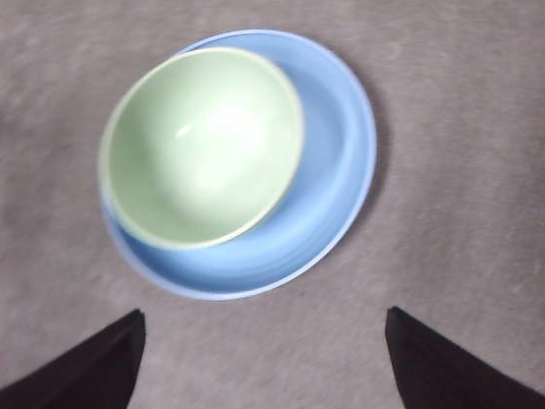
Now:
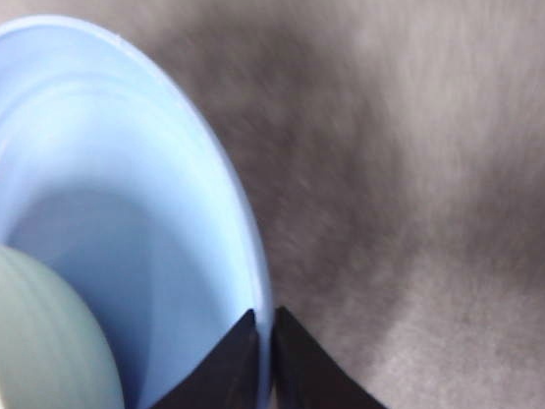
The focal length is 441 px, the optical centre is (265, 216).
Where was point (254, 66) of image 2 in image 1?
[149, 34]
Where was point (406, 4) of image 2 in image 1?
[218, 13]
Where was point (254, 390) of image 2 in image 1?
on the gripper
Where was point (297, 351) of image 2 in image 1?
on the gripper
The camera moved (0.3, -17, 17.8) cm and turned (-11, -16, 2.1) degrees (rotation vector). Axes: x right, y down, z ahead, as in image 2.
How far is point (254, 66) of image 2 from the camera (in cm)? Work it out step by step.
Same point in image 1: (149, 34)
Lens distortion: small
Without the rotation = (149, 34) rotated by (11, 16, -2.1) degrees = (261, -63)
Shift in y = -63 - 66 = -129 px
Pixels from centre = -63 - 216 = -279 px
Depth = (focal length × move down - pixels from centre × move ahead) / shift = (441 × (-17) - (-279) × 17.8) / (-129) = (-7497 - (-4966.2)) / (-129) = -2530.8 / (-129) = 19.6 cm
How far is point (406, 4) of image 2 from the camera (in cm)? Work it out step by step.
Same point in image 1: (218, 13)
Lens distortion: small
Without the rotation = (218, 13) rotated by (11, 16, -2.1) degrees = (334, -104)
Shift in y = -104 - 4 = -108 px
Pixels from centre = -104 - 216 = -320 px
Depth = (focal length × move down - pixels from centre × move ahead) / shift = (441 × (-17) - (-320) × 17.8) / (-108) = (-7497 - (-5696)) / (-108) = -1801 / (-108) = 16.7 cm
